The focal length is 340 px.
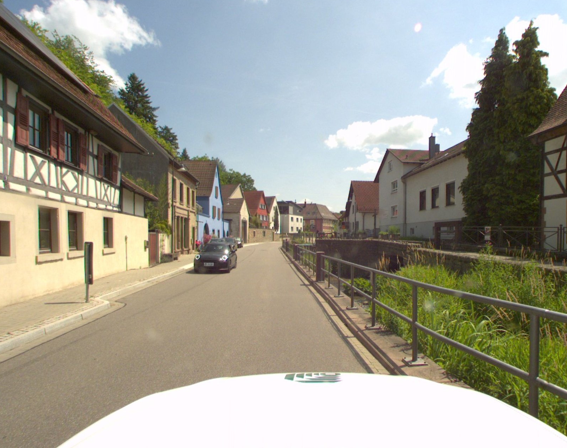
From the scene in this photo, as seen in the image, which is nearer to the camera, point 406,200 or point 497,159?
point 497,159

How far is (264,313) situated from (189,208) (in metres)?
26.2

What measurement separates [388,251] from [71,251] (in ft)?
44.6

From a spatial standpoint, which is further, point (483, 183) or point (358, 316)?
point (483, 183)

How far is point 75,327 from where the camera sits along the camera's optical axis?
6.49 meters

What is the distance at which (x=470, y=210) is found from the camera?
20032mm

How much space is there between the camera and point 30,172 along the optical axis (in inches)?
359

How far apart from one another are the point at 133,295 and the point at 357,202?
1703 inches

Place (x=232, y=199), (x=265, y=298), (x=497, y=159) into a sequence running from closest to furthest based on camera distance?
(x=265, y=298), (x=497, y=159), (x=232, y=199)

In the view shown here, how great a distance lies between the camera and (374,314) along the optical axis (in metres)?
5.97

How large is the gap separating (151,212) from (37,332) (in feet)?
58.4

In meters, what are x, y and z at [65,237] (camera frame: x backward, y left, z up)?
(-10.36, 6.23, -0.41)

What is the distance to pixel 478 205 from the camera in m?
20.4

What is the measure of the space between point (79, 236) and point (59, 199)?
1550 millimetres

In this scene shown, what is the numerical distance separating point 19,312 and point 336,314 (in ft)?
21.0

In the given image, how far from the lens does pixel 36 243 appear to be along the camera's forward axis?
348 inches

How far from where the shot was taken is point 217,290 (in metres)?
11.0

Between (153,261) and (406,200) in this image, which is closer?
(153,261)

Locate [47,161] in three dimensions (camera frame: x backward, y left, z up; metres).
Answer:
(-9.93, 6.37, 1.66)

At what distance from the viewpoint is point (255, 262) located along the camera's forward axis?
22944mm

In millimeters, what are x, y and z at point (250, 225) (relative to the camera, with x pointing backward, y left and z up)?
(-69178, 6458, -392)

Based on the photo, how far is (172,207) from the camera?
983 inches

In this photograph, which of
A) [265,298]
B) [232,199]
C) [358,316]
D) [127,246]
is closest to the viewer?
[358,316]
